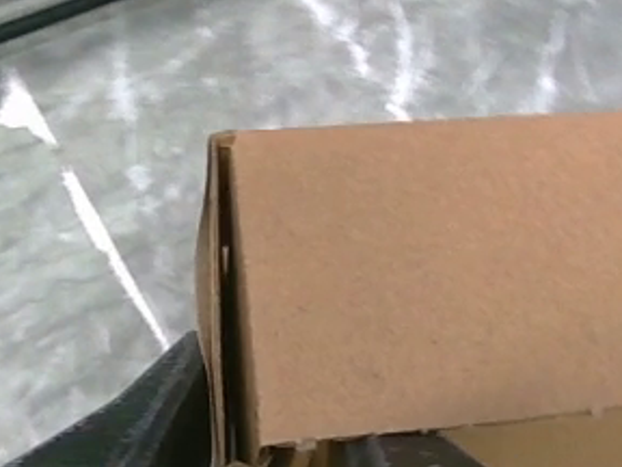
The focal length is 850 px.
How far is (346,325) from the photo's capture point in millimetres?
105

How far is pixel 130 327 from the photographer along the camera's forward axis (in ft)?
0.666

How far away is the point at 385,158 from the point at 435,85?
0.138 m

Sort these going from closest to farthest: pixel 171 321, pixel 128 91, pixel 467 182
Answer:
1. pixel 467 182
2. pixel 171 321
3. pixel 128 91

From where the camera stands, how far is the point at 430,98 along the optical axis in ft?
0.817

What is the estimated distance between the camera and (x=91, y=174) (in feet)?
0.727

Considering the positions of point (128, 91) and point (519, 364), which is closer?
point (519, 364)

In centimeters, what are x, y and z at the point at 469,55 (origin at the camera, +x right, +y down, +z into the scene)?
(4.8, -5.4, 26.0)

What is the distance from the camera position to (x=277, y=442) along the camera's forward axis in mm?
97

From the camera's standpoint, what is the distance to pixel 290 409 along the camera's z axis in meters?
0.099

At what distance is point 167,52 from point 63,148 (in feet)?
0.141

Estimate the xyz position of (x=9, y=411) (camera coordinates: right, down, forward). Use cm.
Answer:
(-6.8, 4.0, 18.9)

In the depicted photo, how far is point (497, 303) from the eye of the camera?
107mm

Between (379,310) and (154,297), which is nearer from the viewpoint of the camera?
(379,310)

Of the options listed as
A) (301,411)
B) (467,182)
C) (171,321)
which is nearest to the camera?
(301,411)

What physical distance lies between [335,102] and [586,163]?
0.129 metres

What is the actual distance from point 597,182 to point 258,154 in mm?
48

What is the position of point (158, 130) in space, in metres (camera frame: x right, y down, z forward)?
(-0.041, -0.028, 0.231)

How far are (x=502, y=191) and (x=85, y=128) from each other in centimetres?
14.2

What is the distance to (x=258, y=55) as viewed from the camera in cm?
24.8

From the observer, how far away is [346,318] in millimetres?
106

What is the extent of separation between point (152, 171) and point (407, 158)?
11.8 centimetres
